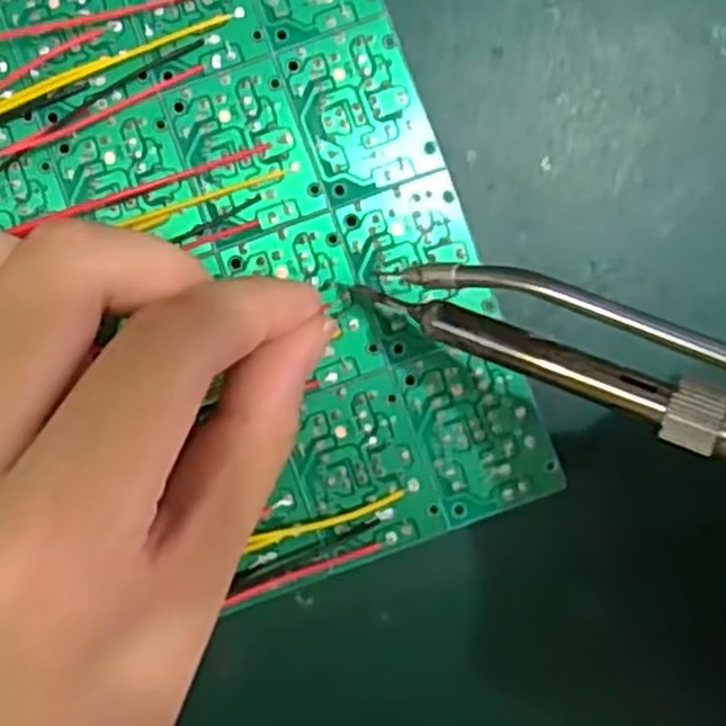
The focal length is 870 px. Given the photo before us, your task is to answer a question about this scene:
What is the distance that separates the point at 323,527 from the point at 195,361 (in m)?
0.063

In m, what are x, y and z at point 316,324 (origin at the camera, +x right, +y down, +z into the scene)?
(-0.009, -0.008, 0.166)

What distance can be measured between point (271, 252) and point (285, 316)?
2.4 cm

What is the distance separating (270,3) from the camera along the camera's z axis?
17.3cm

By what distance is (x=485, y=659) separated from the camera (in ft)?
0.703

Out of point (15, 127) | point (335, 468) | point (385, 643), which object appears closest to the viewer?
point (15, 127)

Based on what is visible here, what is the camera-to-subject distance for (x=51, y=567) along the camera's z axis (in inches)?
4.51

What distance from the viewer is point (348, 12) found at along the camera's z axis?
175 mm

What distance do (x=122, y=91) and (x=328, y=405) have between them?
7.8 centimetres

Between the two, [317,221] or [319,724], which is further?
[319,724]

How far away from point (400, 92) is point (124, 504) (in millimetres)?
103

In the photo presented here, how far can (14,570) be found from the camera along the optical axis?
0.112 meters

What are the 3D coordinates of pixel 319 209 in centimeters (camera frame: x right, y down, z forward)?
(-0.9, -3.2, 17.9)

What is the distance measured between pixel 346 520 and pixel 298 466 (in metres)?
0.014

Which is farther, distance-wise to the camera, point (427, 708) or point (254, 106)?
point (427, 708)

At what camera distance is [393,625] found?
0.680 feet

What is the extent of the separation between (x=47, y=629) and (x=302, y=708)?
10.5 cm

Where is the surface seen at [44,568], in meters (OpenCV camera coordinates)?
(-0.042, 0.027, 0.114)

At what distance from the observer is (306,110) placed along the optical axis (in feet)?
0.580

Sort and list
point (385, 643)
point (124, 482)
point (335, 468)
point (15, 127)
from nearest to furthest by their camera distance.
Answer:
point (124, 482), point (15, 127), point (335, 468), point (385, 643)

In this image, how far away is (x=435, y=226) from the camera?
184 mm

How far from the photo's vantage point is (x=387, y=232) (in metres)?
0.182

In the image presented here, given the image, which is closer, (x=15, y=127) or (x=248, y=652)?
(x=15, y=127)
